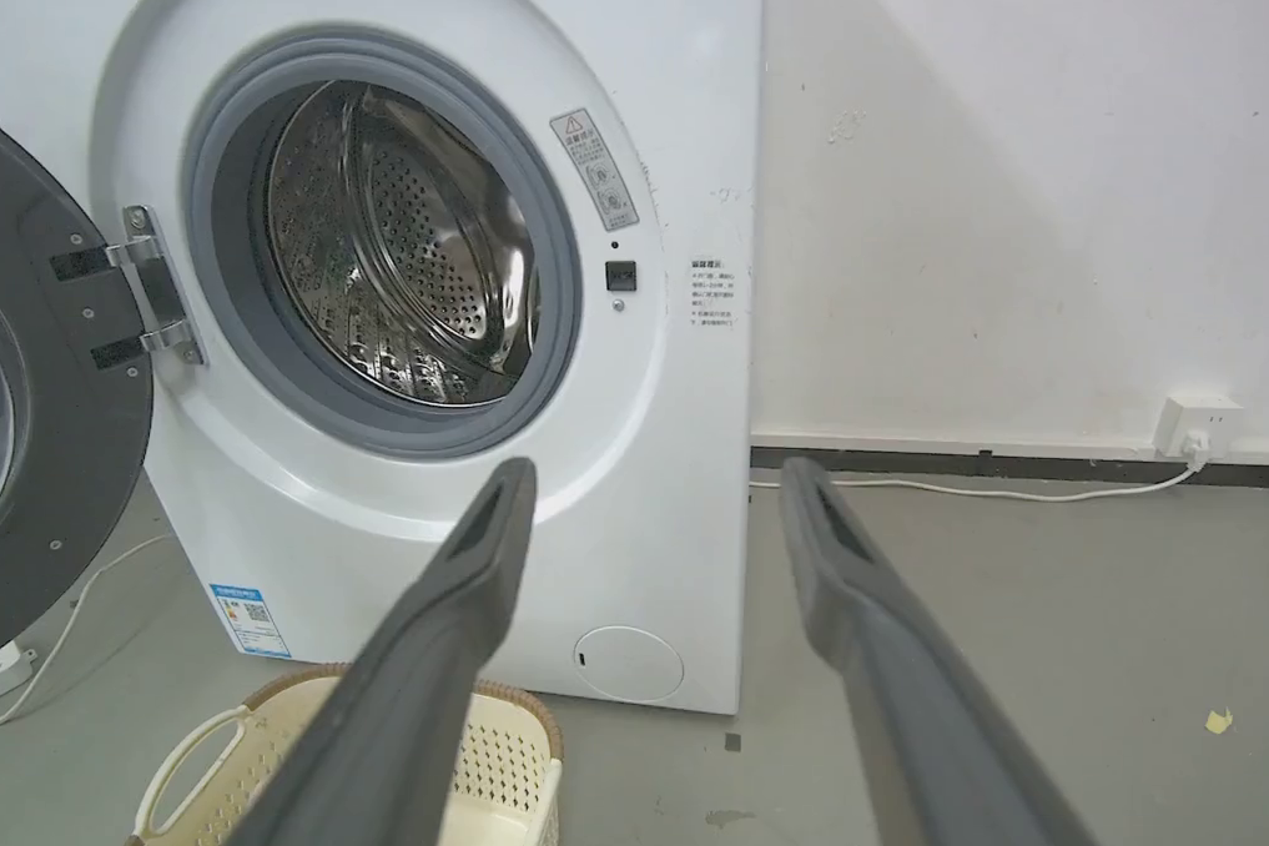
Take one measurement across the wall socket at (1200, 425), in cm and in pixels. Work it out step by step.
Real size ~ 11.0 cm
Edges: (1158, 423), (1237, 427)
Size in the image = sqrt((1237 - 1158)**2 + (427 - 423)**2) = 79 px
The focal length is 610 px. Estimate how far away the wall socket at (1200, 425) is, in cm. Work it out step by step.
Distance from the camera = focal length * real size / size in the image = 610 * 11.0 / 79 = 84.9 cm
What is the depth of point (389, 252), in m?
0.76
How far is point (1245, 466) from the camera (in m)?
0.94
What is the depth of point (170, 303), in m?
0.53
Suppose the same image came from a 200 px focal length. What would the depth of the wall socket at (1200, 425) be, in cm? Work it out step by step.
Distance from the camera = focal length * real size / size in the image = 200 * 11.0 / 79 = 27.8 cm
